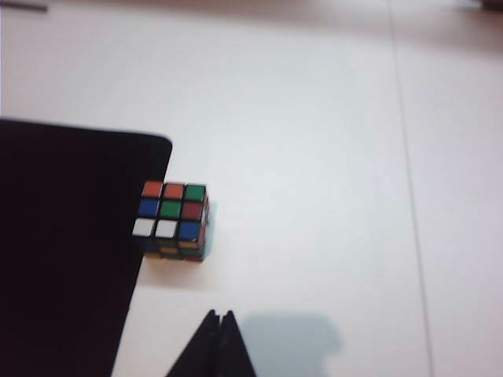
Along the gripper's axis, how far is the cube ahead of the jaws (cm)? A rough figure will do. 18
Which way is the cube from the fingertips, left or right, and how far (cm)? A rough figure will do. Count right as positive. -7
